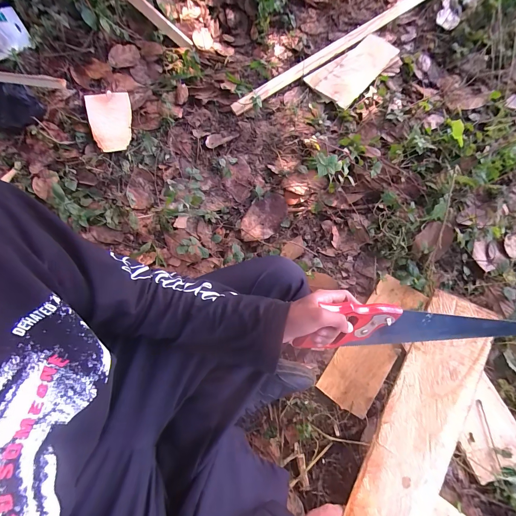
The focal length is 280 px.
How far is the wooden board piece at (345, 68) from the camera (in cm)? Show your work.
Endpoints: (322, 95), (381, 37)
Real size ~ 27.2 cm
Apparent size = sqrt((381 - 322)**2 + (95 - 37)**2) = 83 px
Depth = focal length * real size / apparent size = 280 * 27.2 / 83 = 91.8 cm
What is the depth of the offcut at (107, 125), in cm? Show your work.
Endpoints: (108, 91), (107, 152)
Real size ~ 17.8 cm
Apparent size = sqrt((108 - 107)**2 + (152 - 91)**2) = 61 px
Depth = focal length * real size / apparent size = 280 * 17.8 / 61 = 81.7 cm
